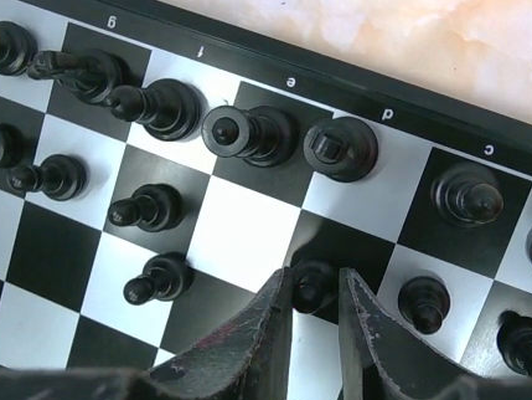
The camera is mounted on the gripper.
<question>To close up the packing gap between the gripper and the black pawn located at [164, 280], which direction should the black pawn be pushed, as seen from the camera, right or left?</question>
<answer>Right</answer>
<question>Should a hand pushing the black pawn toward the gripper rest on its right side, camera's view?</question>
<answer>No</answer>
